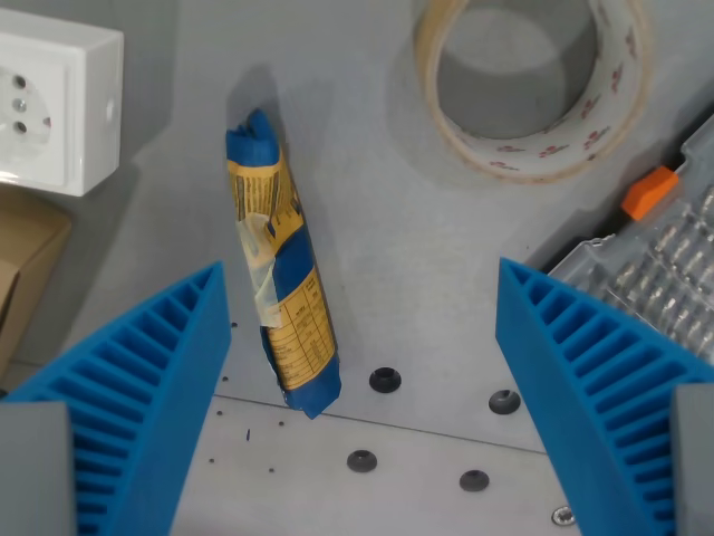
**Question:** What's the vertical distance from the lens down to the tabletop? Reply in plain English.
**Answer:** The lens's height over the tabletop is 31.4 cm.

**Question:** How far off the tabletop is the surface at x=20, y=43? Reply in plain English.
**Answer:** Measured up from the tabletop, the surface at x=20, y=43 is at 4.3 cm.

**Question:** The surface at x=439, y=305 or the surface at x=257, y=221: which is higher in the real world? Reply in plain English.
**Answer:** The one that's higher is the surface at x=257, y=221.

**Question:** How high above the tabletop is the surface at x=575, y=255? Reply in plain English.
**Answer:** Relative to the tabletop, the height of the surface at x=575, y=255 is 1.5 cm.

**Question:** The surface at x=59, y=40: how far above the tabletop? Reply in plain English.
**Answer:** The surface at x=59, y=40 is 3.4 cm above the tabletop.

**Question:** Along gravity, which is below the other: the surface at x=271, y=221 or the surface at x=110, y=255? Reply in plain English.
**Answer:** The one that's lower is the surface at x=110, y=255.

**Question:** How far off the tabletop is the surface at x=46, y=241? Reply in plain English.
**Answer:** Measured up from the tabletop, the surface at x=46, y=241 is at 3.4 cm.

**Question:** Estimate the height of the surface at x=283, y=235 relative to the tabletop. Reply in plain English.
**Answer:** Relative to the tabletop, the height of the surface at x=283, y=235 is 1.9 cm.

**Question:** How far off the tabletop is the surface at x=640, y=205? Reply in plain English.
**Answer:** The surface at x=640, y=205 is 1.8 cm above the tabletop.

